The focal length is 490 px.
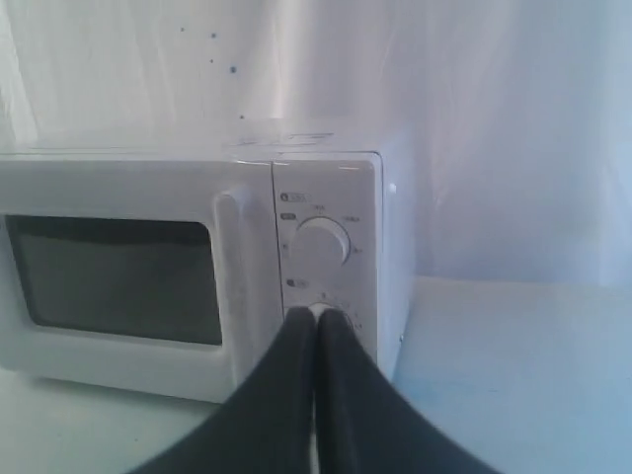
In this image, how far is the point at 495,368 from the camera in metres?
0.517

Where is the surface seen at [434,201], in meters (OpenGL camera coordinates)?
(0.187, 0.023, -0.765)

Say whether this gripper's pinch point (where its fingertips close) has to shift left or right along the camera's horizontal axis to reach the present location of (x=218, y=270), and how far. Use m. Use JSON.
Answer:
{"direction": "left", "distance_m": 0.079}

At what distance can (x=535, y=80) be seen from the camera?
68.1 cm

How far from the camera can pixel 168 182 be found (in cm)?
40.8

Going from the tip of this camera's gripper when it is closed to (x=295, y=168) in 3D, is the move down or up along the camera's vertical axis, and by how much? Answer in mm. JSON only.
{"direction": "up", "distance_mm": 69}

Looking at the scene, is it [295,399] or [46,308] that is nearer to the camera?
[295,399]

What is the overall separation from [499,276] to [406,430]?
754mm

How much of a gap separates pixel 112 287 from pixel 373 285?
0.266 meters

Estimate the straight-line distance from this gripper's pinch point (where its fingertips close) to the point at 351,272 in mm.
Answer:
260

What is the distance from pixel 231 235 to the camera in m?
0.364

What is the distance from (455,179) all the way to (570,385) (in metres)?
0.347

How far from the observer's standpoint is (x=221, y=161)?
0.389m

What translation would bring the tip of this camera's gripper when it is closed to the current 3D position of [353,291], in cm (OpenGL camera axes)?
(3.1, -2.7, -26.3)

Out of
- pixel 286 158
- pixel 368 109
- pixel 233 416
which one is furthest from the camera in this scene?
pixel 368 109

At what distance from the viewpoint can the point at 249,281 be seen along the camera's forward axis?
1.267ft

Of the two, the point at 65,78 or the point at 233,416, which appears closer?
the point at 233,416

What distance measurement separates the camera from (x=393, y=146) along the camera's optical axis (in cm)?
44.3

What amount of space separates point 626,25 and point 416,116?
0.287m

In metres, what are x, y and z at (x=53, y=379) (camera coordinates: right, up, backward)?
(-0.287, -0.179, -0.541)

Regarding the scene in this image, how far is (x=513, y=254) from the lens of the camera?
2.467 feet

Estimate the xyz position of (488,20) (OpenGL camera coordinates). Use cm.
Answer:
(24.0, 27.1, -67.8)

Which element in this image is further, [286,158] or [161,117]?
[161,117]

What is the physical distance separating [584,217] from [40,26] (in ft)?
3.176

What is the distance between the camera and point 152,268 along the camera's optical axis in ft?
1.500

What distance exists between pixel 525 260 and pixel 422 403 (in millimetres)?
373

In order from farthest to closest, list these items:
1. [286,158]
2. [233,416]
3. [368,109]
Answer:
[368,109] → [286,158] → [233,416]
